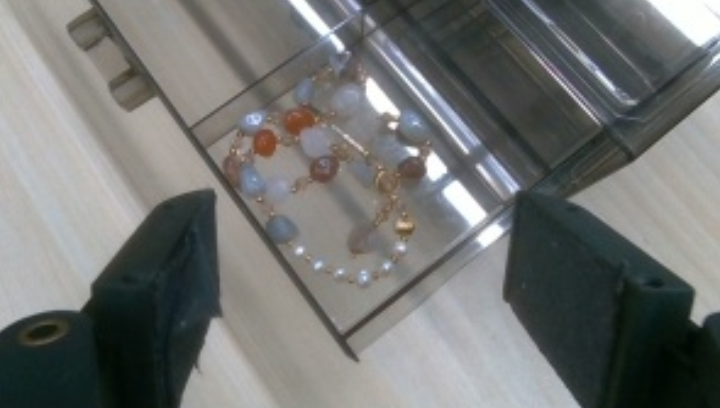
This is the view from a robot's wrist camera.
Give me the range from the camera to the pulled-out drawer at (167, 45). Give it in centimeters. ~23.8 centimeters
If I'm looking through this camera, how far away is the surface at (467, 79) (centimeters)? ~17.4 centimeters
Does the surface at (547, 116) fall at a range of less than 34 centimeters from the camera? yep
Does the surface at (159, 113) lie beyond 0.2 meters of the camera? yep
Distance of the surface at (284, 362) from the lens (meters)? ~0.215 meters
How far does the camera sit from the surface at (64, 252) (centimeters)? ~21.5 centimeters
